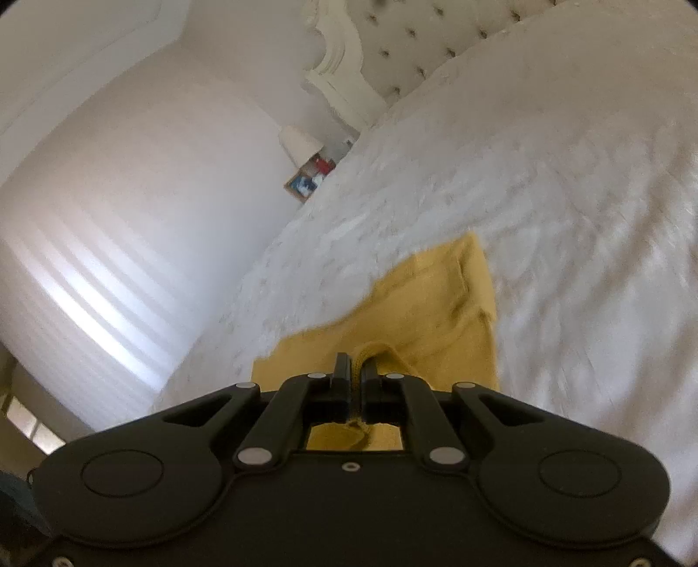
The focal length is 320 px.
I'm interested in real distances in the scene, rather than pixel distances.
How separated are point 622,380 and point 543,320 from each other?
0.309ft

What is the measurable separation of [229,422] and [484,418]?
0.205 ft

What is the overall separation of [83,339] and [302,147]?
4.931 ft

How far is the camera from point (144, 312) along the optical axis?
1.290 meters

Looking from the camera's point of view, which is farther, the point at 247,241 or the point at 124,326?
the point at 247,241

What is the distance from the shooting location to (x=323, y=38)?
1.070m

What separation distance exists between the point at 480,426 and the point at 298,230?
0.949 m

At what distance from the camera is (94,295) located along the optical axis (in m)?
1.153

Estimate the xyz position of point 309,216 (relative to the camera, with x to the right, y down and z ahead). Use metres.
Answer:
(-0.138, -0.232, 0.989)

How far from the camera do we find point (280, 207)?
1.691 meters

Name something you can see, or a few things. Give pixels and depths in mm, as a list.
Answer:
- bedspread (589, 218): 255 mm

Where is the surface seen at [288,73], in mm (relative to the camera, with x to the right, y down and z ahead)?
(-328, -1097, 1333)

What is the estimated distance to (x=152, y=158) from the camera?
130.0 centimetres

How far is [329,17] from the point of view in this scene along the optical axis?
93.5cm

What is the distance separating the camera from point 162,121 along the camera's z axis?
131.3 cm

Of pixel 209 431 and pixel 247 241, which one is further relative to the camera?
pixel 247 241

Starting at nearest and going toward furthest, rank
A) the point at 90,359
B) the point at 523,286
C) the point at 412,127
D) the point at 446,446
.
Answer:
the point at 446,446 → the point at 523,286 → the point at 412,127 → the point at 90,359

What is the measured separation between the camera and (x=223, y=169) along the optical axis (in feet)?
4.965
